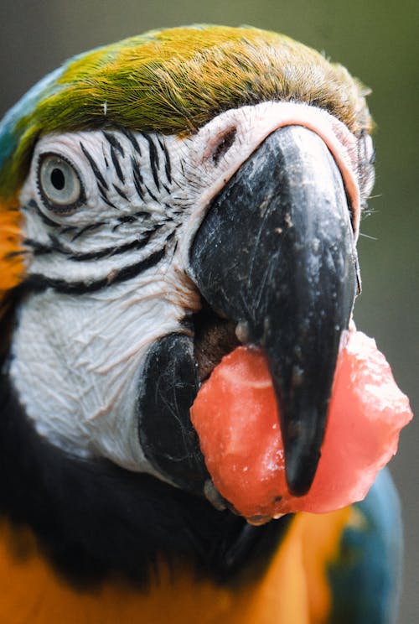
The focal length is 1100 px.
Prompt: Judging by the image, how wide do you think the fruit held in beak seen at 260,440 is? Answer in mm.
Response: 38 mm

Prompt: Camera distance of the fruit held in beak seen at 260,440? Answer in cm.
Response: 19.6 cm

